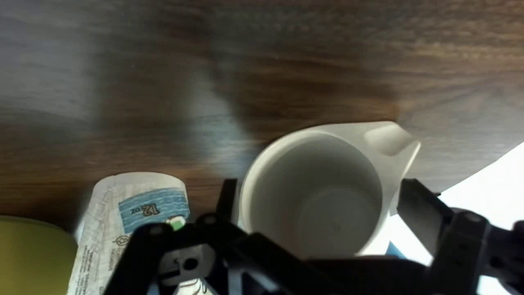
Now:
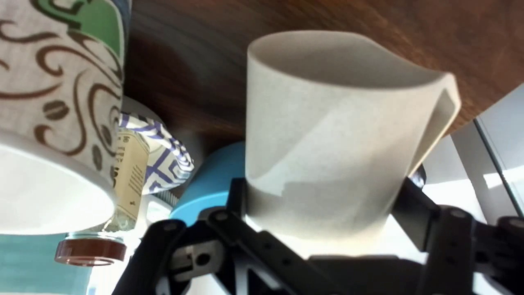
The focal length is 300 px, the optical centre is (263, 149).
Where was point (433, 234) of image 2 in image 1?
on the gripper
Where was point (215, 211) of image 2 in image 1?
on the gripper
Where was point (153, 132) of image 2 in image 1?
hidden
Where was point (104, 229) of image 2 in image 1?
out of view
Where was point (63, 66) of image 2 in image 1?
out of view
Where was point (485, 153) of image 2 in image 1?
out of view
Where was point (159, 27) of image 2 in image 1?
[208, 188]
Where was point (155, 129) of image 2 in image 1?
hidden
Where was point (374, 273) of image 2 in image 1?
on the gripper
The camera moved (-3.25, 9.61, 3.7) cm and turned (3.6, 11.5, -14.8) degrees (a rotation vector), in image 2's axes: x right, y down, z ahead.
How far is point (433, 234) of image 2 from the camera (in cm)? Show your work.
Same point in image 1: it moves with the camera, so can't triangulate
Depth by eye ~ 10.0 cm
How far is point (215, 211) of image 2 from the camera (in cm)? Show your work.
Same point in image 1: it moves with the camera, so can't triangulate
Depth by eye ~ 12.1 cm
